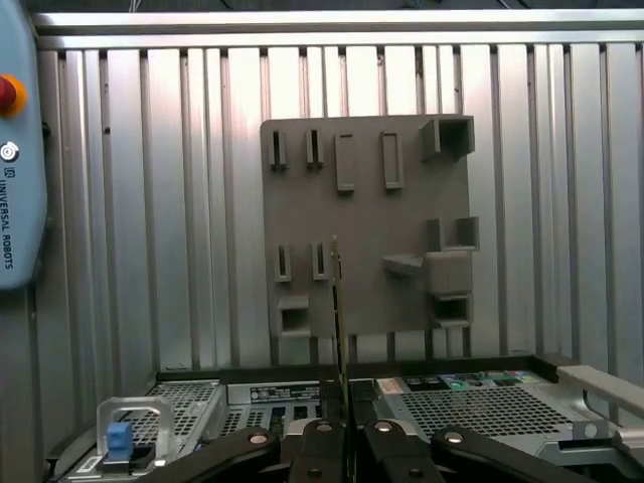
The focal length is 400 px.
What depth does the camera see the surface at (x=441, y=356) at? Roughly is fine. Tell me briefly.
Looks like 41 centimeters.
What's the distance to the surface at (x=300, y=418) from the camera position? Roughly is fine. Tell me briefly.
36 centimeters or so.
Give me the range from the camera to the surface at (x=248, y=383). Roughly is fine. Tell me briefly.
Close to 39 centimeters.
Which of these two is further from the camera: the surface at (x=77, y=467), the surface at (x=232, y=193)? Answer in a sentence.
That's the surface at (x=232, y=193).
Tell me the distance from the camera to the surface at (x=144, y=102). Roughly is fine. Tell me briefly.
40 centimeters or so.
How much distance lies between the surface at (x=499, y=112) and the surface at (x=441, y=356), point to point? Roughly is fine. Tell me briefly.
Approximately 26 centimeters.
